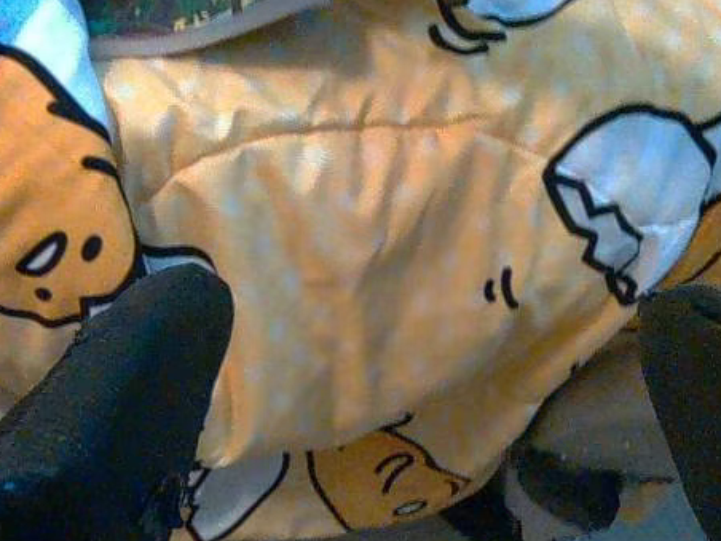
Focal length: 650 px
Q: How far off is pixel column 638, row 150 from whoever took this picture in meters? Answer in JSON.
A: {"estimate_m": 0.348}
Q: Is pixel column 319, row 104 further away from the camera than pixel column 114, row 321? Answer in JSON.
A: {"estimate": true}
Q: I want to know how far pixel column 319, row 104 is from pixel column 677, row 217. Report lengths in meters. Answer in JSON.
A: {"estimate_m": 0.216}
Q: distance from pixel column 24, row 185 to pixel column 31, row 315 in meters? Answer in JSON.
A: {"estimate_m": 0.062}
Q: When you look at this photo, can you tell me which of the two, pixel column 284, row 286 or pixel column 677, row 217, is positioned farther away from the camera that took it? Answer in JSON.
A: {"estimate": "pixel column 677, row 217"}
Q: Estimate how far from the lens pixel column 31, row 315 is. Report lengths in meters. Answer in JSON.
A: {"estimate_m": 0.299}
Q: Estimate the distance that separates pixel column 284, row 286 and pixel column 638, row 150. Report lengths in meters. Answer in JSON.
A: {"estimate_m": 0.204}
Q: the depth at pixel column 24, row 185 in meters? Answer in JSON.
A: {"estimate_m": 0.272}
